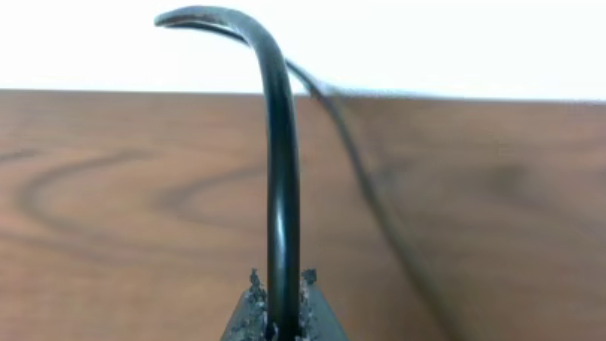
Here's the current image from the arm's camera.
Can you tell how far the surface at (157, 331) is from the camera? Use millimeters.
275 mm.
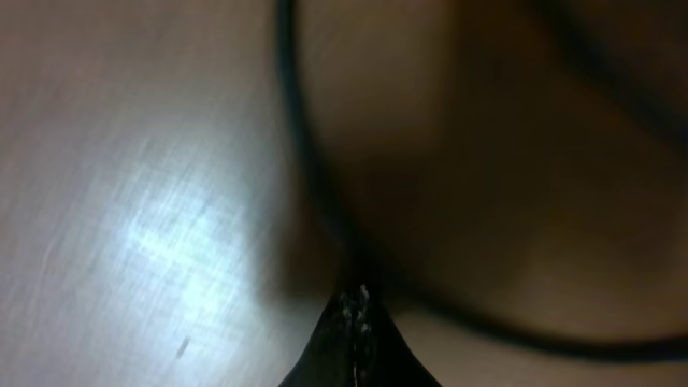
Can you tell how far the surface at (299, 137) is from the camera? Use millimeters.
82 mm.
